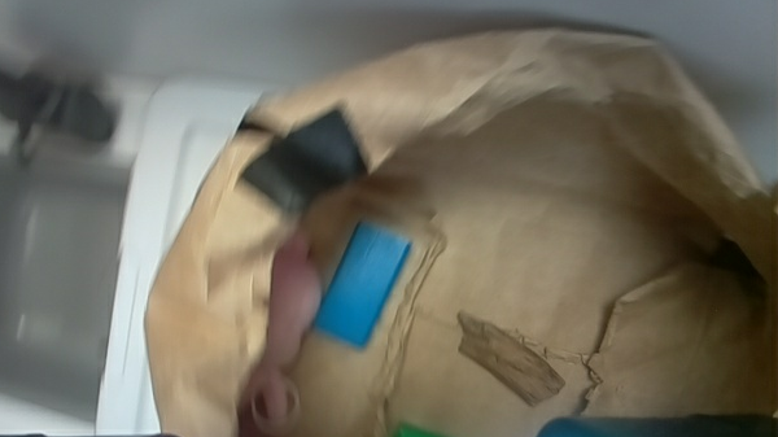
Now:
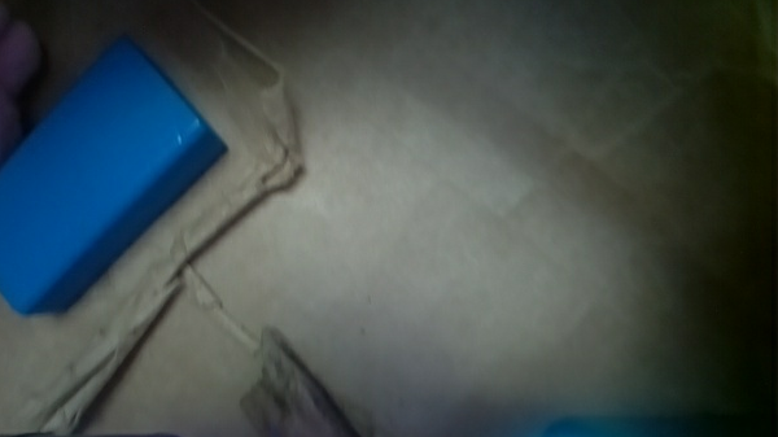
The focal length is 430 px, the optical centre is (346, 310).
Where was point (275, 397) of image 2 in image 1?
[479, 336]
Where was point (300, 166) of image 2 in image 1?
[444, 240]
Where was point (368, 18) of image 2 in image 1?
[450, 168]
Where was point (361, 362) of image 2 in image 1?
[504, 309]
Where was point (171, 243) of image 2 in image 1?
[403, 294]
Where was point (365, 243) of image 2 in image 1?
[484, 258]
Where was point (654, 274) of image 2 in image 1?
[615, 217]
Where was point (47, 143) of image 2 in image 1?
[346, 274]
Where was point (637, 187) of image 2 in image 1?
[590, 187]
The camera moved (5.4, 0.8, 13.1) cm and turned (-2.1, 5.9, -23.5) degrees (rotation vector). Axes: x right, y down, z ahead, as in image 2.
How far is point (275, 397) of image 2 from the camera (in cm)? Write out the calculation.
Match in image 1: (479, 336)
Lens distortion: small
Without the rotation = (479, 336) rotated by (2.1, -5.9, 23.5) degrees = (415, 361)
Parallax in x = 415 - 275 = 140 px
Pixels from centre = 415 - 346 = 69 px
Depth = (focal length * move right - pixels from centre * move ahead) / parallax = (430 * 5.4 - 69 * 13.1) / 140 = (2322 - 903.9) / 140 = 1418.1 / 140 = 10.1 cm
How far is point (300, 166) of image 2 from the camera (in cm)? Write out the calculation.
Match in image 1: (444, 240)
Lens distortion: small
Without the rotation = (444, 240) rotated by (2.1, -5.9, 23.5) degrees = (422, 261)
Parallax in x = 422 - 300 = 122 px
Pixels from centre = 422 - 346 = 76 px
Depth = (focal length * move right - pixels from centre * move ahead) / parallax = (430 * 5.4 - 76 * 13.1) / 122 = (2322 - 995.6) / 122 = 1326.4 / 122 = 10.9 cm
